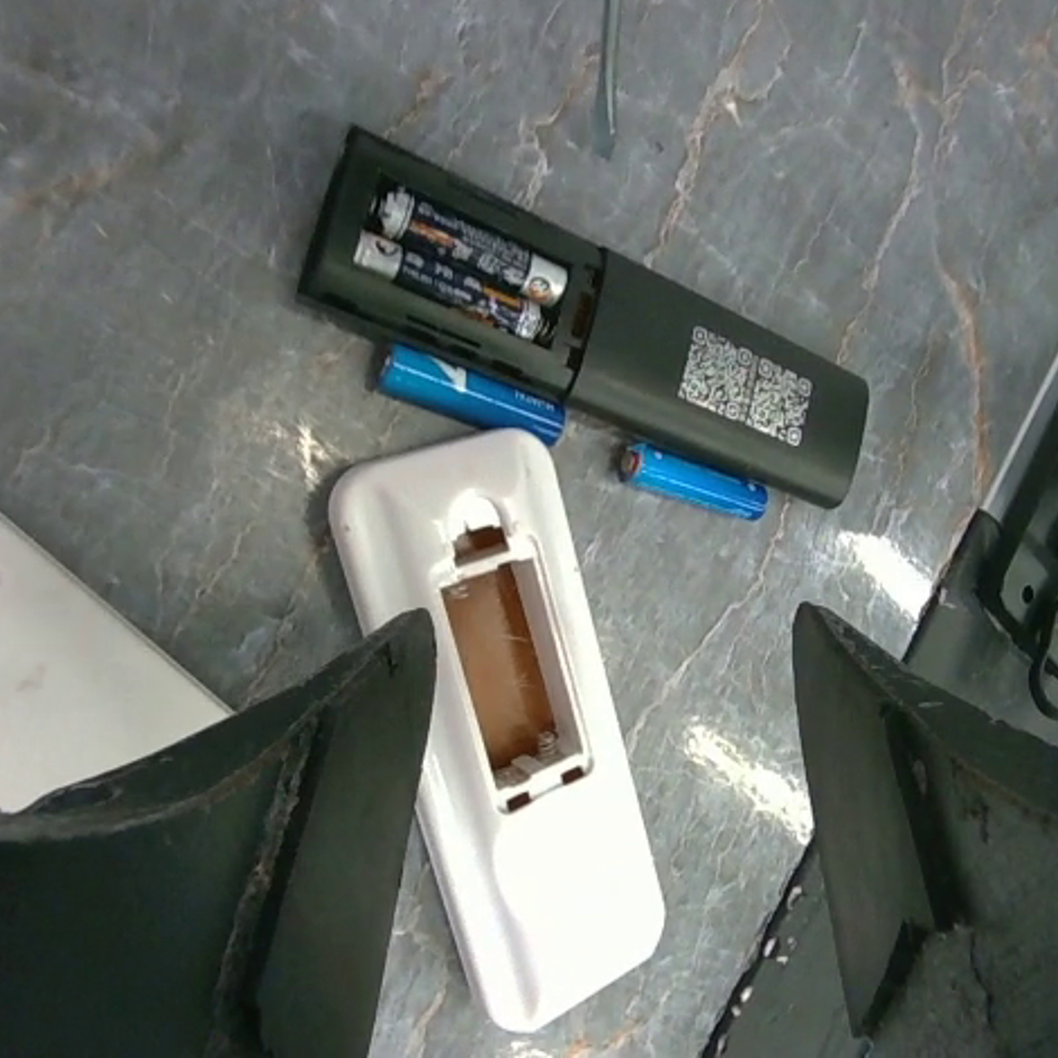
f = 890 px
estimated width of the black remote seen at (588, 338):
1.5 inches
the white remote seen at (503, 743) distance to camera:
7.5 inches
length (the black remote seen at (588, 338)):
5.9 inches
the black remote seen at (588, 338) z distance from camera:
8.0 inches
